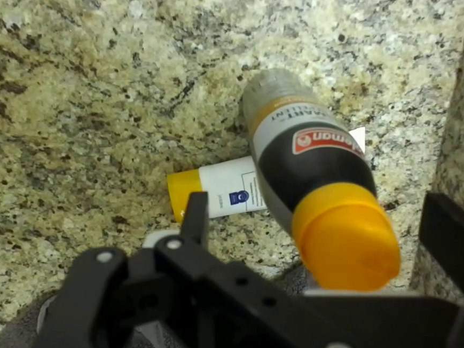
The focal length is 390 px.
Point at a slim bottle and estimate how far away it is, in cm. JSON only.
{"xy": [316, 184], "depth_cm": 14.5}
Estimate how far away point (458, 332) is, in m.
0.074
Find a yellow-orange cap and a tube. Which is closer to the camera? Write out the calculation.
Yellow-orange cap: pixel (343, 232), depth ~ 12.7 cm
Tube: pixel (229, 180), depth ~ 29.9 cm
Compare the depths: 12.7 < 29.9
Closer: yellow-orange cap
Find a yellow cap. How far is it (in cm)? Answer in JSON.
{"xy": [183, 183], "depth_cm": 29.8}
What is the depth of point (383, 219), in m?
0.131
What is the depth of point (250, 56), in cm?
28.8
